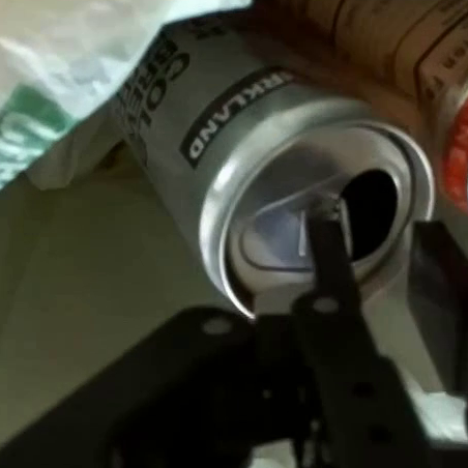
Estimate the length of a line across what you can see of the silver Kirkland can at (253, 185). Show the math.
True span ≈ 4.7 cm
Opposite edges: (200, 256), (324, 91)
Apparent span = √((324 - 200)² + (256 - 91)²) = 206 px
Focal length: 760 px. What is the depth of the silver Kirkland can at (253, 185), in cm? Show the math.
Depth = focal length · true span / apparent span = 760 · 4.7 / 206 = 17.3 cm
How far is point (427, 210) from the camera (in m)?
0.19
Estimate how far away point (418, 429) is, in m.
0.09
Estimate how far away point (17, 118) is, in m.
0.14
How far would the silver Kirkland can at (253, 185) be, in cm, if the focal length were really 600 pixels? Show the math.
Depth = focal length · true span / apparent span = 600 · 4.7 / 206 = 13.7 cm
